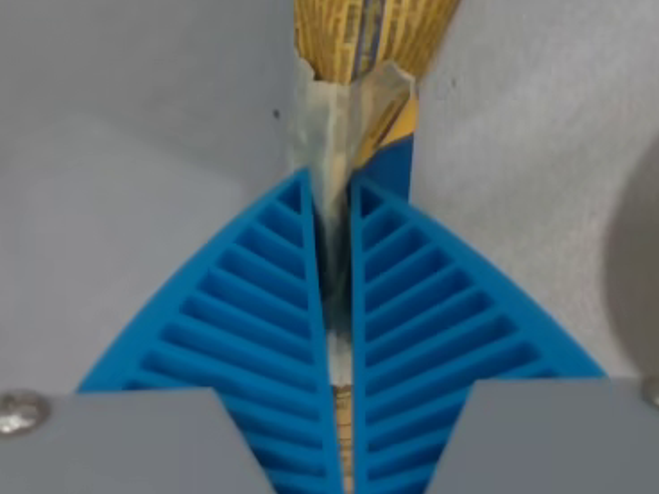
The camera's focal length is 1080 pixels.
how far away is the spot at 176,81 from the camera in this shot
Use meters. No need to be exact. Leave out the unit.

0.21

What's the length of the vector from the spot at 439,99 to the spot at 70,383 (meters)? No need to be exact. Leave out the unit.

0.10

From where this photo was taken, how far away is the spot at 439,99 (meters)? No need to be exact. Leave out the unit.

0.21

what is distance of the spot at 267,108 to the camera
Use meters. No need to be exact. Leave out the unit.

0.21

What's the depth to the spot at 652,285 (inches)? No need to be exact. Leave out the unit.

9

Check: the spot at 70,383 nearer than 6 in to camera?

no

